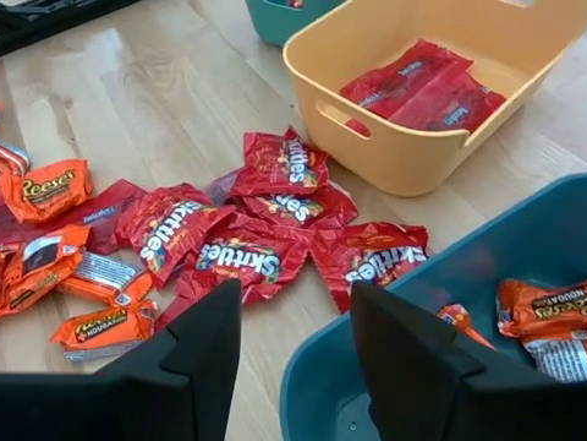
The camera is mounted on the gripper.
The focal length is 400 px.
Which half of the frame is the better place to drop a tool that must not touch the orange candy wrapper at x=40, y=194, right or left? right
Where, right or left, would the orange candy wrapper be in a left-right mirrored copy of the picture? right
